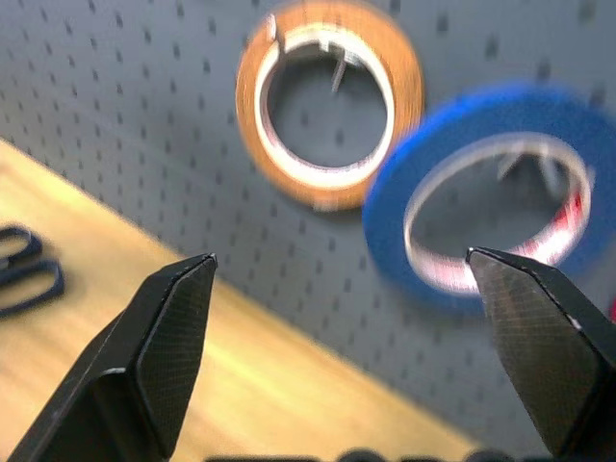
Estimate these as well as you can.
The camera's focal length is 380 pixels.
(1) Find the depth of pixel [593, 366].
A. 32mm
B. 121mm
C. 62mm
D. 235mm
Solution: C
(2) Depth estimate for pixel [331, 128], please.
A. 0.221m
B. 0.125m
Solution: A
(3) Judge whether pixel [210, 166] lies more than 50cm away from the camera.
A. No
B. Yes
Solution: A
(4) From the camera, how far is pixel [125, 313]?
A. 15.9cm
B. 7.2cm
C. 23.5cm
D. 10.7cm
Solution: B
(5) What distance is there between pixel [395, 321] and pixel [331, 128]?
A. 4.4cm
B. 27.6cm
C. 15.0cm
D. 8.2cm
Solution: C
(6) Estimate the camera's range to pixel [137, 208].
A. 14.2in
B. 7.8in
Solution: A
